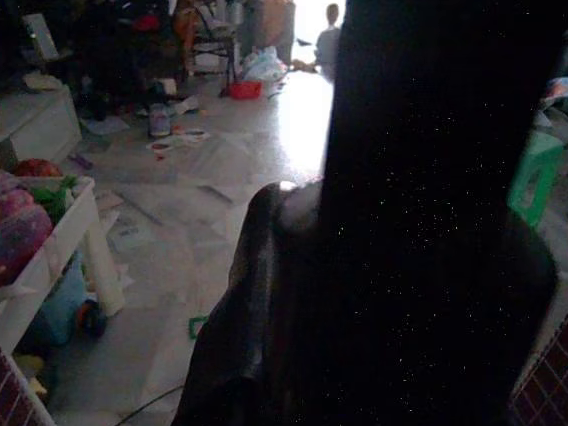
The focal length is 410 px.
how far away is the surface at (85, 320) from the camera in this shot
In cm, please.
approx. 103.2 centimetres
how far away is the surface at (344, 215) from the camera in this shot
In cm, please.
approx. 5.3 centimetres
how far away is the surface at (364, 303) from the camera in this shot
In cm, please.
approx. 6.0 centimetres
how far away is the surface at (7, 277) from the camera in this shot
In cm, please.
approx. 69.1 centimetres
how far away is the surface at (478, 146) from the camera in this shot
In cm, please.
approx. 5.4 centimetres
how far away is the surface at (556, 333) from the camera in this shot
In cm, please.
approx. 66.0 centimetres
